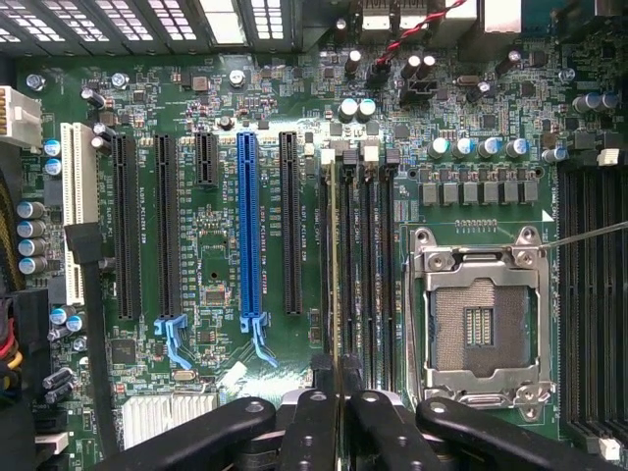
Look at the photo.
**Question:** Which is closer to where the photo was taken from, pixel (473, 263) or pixel (76, 18)?
**Answer:** pixel (76, 18)

**Question:** Estimate how far pixel (76, 18) lies from pixel (374, 96) in the physical scene.
**Answer:** 5.4 inches

**Question:** What depth would a depth sensor at the camera report for pixel (374, 96)?
**Answer:** 7.8 inches

**Question:** Say the depth of the processor socket seen at (480, 315).
**Answer:** 7.8 inches

**Question:** is pixel (591, 342) further away than 6.2 inches from cam
**Answer:** yes

**Question:** Need depth of pixel (339, 68) from the camera.
**Answer:** 7.8 inches

**Question:** Quick one: depth of pixel (139, 45)?
**Answer:** 7.3 inches

**Question:** Give the depth of pixel (149, 295) relative to the camera.
**Answer:** 7.7 inches

